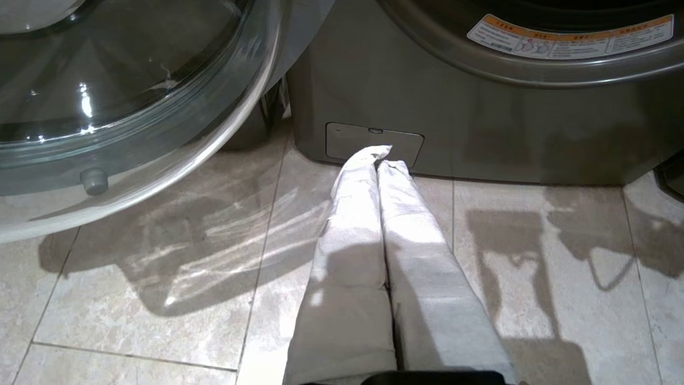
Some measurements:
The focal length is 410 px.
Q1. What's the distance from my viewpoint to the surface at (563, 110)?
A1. Maybe 58.9 centimeters.

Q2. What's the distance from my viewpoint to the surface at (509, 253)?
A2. Maybe 73.7 centimeters.

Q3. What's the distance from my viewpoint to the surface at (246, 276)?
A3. Maybe 70.0 centimeters.

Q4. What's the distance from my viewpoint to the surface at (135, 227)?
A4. Maybe 72.5 centimeters.

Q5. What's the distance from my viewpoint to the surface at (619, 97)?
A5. Maybe 55.8 centimeters.

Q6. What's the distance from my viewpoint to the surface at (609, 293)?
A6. Maybe 70.8 centimeters.

